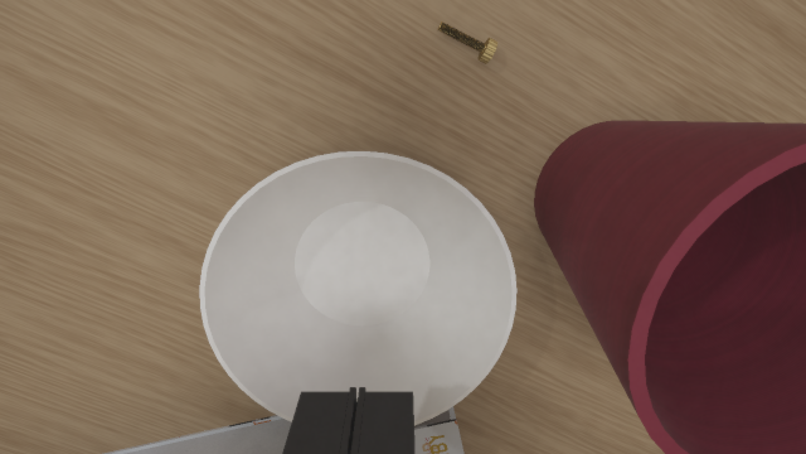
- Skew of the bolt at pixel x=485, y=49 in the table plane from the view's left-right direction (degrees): 25°
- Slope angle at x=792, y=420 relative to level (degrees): 83°
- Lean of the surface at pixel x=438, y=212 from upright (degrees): 36°
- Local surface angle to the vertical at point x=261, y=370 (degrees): 33°
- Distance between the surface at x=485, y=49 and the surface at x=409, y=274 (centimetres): 7.8 centimetres
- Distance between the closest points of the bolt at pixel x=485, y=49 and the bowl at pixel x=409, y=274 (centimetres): 4.1 centimetres
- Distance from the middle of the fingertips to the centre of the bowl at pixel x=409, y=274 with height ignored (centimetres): 0.8 centimetres
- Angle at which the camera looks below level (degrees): 70°
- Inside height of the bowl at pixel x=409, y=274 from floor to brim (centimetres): 3.0 centimetres
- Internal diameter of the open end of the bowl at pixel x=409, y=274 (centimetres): 8.9 centimetres
